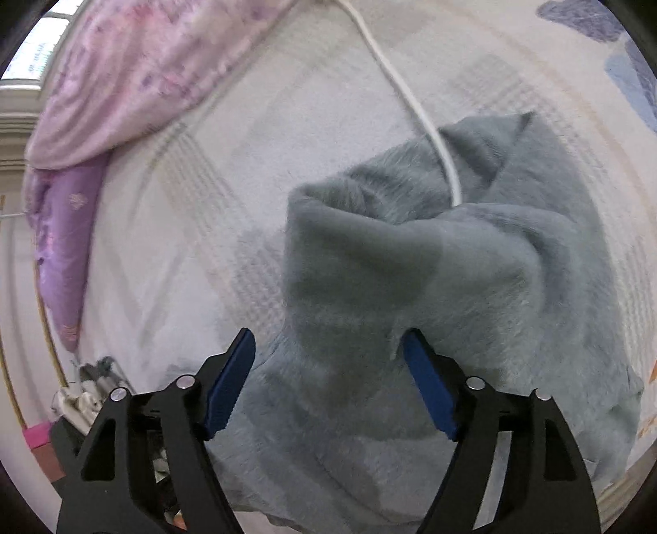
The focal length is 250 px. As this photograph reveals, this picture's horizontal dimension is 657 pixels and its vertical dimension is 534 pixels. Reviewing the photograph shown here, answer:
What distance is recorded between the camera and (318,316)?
12.7 centimetres

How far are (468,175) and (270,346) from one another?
0.578ft

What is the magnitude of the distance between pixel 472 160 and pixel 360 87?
0.271 feet

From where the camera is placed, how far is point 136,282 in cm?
25.2

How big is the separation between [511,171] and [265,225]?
15.9 centimetres

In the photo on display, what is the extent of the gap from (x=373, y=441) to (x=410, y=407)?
1.94 inches

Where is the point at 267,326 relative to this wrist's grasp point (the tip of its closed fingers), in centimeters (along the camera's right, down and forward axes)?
(-4.6, 0.7, 5.0)

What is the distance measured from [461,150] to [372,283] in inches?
3.64

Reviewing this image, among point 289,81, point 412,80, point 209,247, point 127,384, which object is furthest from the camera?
point 127,384

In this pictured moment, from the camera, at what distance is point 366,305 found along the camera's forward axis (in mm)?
121

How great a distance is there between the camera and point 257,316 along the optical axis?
182 mm

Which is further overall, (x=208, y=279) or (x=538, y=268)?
(x=208, y=279)

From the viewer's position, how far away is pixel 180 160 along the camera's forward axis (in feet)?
0.64

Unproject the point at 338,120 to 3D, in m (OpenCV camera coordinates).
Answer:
(0.006, -0.092, 0.140)

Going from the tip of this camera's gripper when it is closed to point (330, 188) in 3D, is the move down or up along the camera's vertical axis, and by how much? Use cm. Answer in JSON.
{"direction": "up", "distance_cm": 7.8}

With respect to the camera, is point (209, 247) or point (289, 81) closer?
point (289, 81)

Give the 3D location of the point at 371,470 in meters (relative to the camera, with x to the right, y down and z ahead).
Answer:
(0.038, 0.173, 0.162)

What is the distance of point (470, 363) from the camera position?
0.11 metres

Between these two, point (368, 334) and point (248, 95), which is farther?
point (248, 95)

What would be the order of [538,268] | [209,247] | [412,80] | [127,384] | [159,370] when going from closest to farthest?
[538,268] < [412,80] < [209,247] < [159,370] < [127,384]

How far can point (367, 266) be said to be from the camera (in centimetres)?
11.3

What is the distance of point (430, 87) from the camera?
116 mm

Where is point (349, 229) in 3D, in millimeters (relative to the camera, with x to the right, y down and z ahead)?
(9, -16, 107)

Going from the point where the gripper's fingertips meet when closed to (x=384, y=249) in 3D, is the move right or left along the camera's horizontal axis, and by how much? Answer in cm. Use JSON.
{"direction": "right", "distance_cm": 2.3}

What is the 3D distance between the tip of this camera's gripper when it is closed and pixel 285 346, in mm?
56

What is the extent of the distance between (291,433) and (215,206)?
20.1cm

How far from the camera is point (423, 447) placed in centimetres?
14.5
